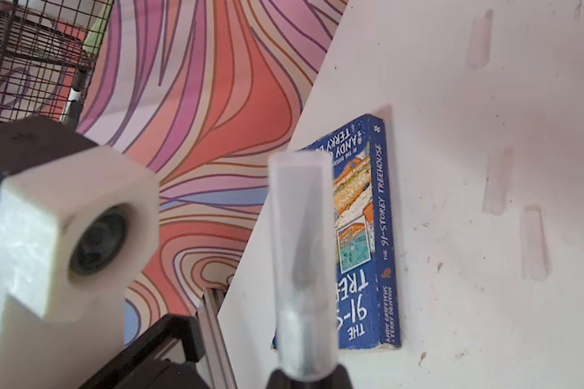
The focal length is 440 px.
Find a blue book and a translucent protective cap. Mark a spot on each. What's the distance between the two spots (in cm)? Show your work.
Blue book: pixel (354, 144), depth ≈ 43.5 cm
Translucent protective cap: pixel (310, 365), depth ≈ 8.3 cm
Difference across the image ≈ 5.4 cm
Depth difference = 43.5 - 8.3 = 35.2 cm
Total distance = sqrt(difference across the image^2 + depth difference^2) = sqrt(5.4^2 + 35.2^2) = 35.6 cm
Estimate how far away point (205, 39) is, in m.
0.59
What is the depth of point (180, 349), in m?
0.17
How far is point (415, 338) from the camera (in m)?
0.34
